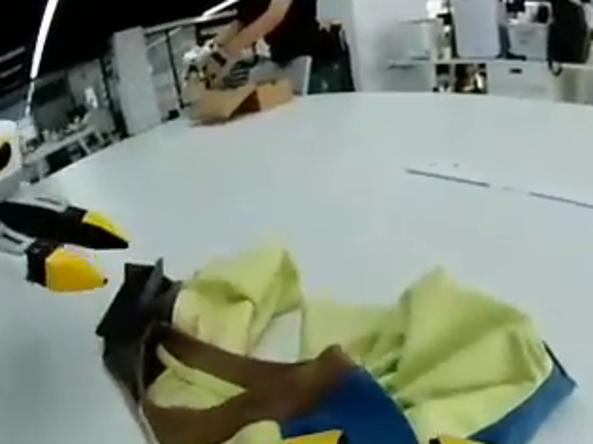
Input: If I'm looking through this camera, how far away is pixel x=377, y=136, in cm? Answer in JSON.
Output: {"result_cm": 72.6}
Input: If I'm looking through this camera, how far away is pixel x=106, y=64, in cm? Answer in JSON.
Output: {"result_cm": 536.8}
Input: I'm trying to tell which is farther from the camera, pixel x=400, y=226 or pixel x=304, y=85. Answer in JSON.
Output: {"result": "pixel x=304, y=85"}
Input: camera to pixel x=332, y=211 distance pls
[cm] Answer in JSON.
Output: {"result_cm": 45.4}
Input: How far away from the viewer does pixel x=590, y=285 sit, in cm? Answer in JSON.
Output: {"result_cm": 23.8}
Input: Between pixel x=400, y=226 and pixel x=106, y=64, how far is it, in cm? Answer in JSON.
Output: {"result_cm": 637.8}
Input: Distance of pixel x=411, y=4 from the lens, in cm? Answer in JSON.
Output: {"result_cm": 293.9}
